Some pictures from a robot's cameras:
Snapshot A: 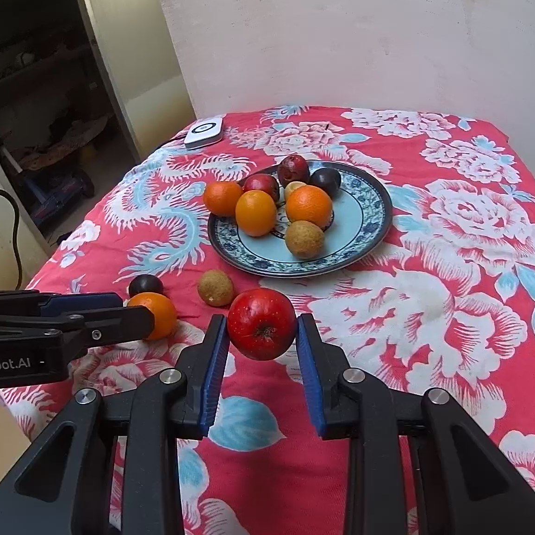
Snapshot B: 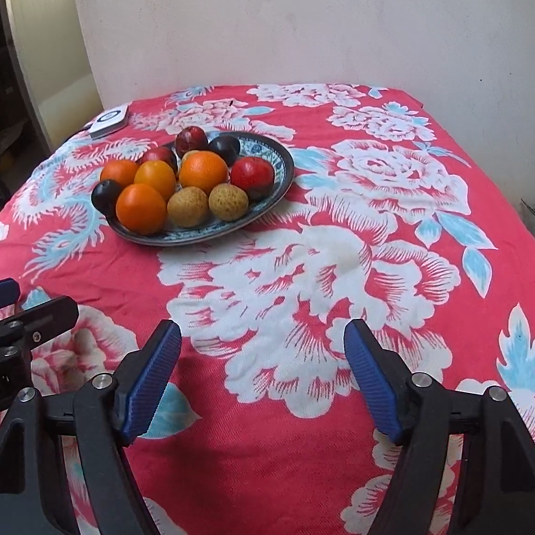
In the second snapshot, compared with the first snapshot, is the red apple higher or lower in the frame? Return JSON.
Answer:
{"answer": "higher"}
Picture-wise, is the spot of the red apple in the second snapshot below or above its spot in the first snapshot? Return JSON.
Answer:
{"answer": "above"}
